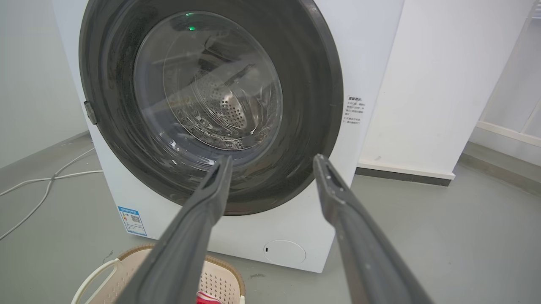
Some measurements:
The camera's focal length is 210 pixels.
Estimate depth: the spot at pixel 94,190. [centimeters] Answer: Relative to the camera, the spot at pixel 94,190 sits at a depth of 90.8 cm.
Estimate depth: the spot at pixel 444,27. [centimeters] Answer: Relative to the camera, the spot at pixel 444,27 sits at a depth of 74.2 cm.
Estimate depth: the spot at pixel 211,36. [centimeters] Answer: Relative to the camera, the spot at pixel 211,36 sits at a depth of 37.1 cm.
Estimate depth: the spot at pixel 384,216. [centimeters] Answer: Relative to the camera, the spot at pixel 384,216 sits at a depth of 84.0 cm.
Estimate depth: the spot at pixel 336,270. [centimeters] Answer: Relative to the camera, the spot at pixel 336,270 sits at a depth of 62.3 cm.
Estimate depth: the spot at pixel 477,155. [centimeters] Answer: Relative to the camera, the spot at pixel 477,155 sits at a depth of 129.3 cm.
